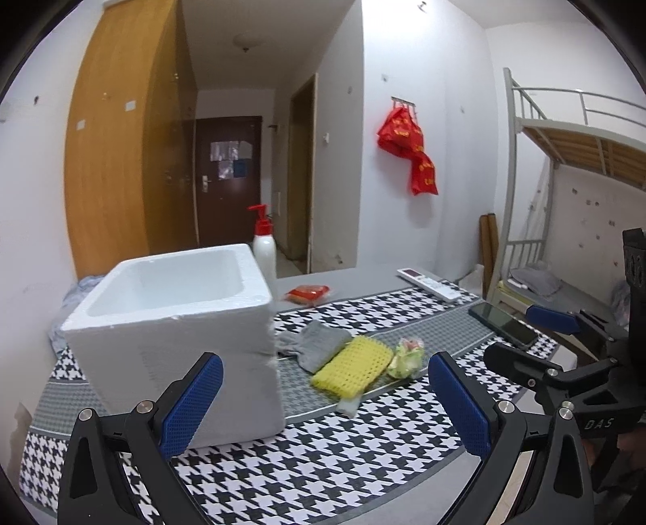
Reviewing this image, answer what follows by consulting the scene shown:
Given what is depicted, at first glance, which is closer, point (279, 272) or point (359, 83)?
point (359, 83)

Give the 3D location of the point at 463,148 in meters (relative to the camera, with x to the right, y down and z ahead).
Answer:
(1.137, -1.082, 1.596)

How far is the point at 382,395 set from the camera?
0.921 feet

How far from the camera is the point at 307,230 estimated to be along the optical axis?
9.295 ft

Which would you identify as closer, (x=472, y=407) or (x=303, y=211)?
(x=472, y=407)

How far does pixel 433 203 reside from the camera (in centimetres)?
165.7

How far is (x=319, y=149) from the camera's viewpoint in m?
1.866

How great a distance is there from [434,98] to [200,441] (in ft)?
6.910

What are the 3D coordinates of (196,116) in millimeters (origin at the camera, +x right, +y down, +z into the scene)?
(-1925, -2476, 2760)

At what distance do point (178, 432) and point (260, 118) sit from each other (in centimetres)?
412.3

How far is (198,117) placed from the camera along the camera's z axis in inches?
109.26

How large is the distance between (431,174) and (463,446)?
1.645 m

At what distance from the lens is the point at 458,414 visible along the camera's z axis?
0.247ft

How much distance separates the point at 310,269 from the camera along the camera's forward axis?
7.959 feet

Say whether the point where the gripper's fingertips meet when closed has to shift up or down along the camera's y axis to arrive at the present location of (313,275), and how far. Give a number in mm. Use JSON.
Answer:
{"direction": "up", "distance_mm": 49}

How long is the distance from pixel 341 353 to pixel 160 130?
1.866 metres

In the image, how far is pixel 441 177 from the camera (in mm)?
1605

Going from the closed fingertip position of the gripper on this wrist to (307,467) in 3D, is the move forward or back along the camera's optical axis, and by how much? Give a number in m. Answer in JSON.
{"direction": "forward", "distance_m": 0.059}

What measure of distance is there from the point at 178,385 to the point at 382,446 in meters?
0.221

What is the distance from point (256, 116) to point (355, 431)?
13.436 ft

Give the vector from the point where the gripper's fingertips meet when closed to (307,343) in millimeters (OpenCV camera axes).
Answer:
(-25, 57, 225)

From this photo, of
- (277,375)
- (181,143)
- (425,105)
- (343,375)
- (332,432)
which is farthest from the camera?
(181,143)

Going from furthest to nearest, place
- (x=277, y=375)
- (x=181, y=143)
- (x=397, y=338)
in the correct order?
(x=181, y=143), (x=397, y=338), (x=277, y=375)

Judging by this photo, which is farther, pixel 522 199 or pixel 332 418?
pixel 522 199

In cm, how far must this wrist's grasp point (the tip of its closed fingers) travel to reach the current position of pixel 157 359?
12.2

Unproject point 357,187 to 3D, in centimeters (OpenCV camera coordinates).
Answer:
(20.3, -57.7, 144.9)

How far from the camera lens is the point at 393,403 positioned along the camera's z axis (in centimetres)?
26.9
